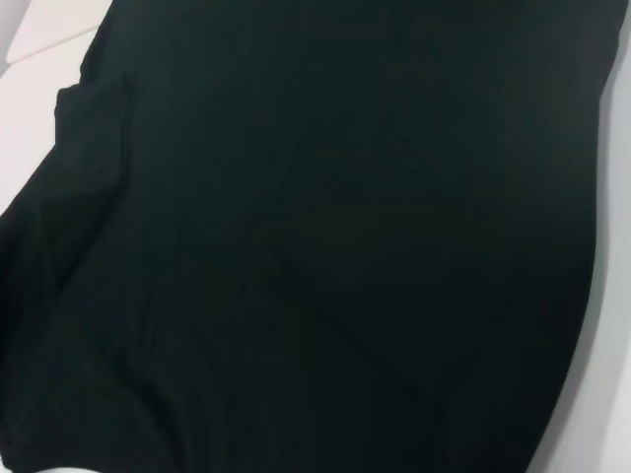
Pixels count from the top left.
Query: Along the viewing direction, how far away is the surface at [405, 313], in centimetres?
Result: About 25.9 centimetres.
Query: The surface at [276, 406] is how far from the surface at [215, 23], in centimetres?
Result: About 30.2 centimetres.
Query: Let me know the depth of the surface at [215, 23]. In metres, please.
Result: About 0.453 metres.
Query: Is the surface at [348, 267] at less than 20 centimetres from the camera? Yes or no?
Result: No.
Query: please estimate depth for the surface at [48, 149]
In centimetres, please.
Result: About 56.6 centimetres.
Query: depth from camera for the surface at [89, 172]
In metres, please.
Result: About 0.472 metres.
